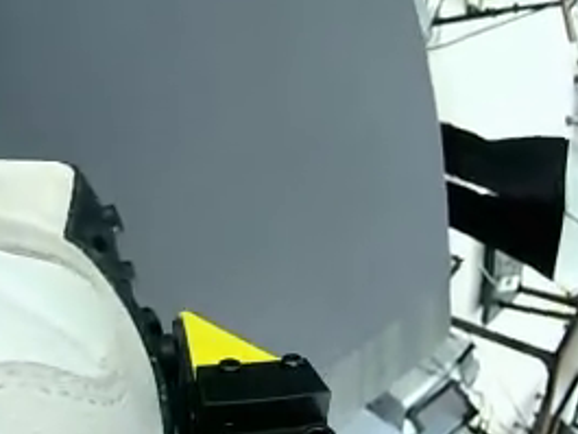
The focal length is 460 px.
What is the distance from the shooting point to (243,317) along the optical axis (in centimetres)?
46.9

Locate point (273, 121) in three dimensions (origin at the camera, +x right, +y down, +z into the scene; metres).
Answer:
(-0.014, -0.093, 0.446)

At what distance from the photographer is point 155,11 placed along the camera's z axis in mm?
356

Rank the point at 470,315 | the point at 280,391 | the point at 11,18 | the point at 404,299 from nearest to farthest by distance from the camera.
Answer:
1. the point at 280,391
2. the point at 11,18
3. the point at 404,299
4. the point at 470,315

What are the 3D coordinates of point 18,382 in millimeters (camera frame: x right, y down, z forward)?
(-39, 27, 59)

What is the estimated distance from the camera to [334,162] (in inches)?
19.78

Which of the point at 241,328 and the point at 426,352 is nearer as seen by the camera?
the point at 241,328

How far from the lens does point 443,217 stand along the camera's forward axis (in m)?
0.651

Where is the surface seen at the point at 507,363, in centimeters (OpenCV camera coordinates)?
(118.7, 77.8, 215.2)

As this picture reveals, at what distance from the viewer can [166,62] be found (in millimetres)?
371

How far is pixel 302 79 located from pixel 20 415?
0.439 m

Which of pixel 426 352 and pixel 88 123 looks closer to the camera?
pixel 88 123

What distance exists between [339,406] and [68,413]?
0.596 metres

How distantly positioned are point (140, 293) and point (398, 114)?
365mm

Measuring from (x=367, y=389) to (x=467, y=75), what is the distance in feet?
5.154

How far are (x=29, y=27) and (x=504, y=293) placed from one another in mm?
2521

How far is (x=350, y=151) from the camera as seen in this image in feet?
1.687

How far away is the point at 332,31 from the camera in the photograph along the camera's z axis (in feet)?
1.557

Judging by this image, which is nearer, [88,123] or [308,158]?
[88,123]

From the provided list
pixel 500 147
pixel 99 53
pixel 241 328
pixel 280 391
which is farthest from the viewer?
pixel 500 147

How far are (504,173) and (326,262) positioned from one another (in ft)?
2.397

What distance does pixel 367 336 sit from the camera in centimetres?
59.9

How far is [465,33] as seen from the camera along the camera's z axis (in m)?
1.756
